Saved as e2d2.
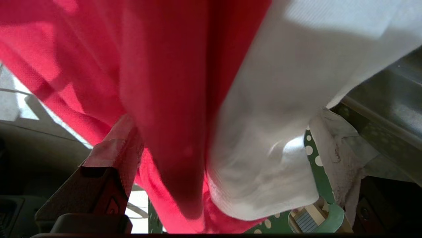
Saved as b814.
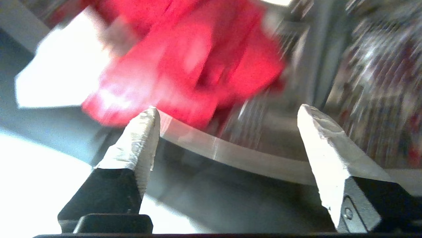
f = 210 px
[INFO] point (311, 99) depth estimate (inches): 11.6
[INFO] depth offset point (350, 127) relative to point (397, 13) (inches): -2.7
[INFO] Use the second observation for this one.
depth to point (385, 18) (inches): 12.9
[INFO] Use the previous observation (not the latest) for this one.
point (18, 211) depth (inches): 12.7
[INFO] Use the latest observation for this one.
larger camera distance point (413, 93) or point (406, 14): point (406, 14)
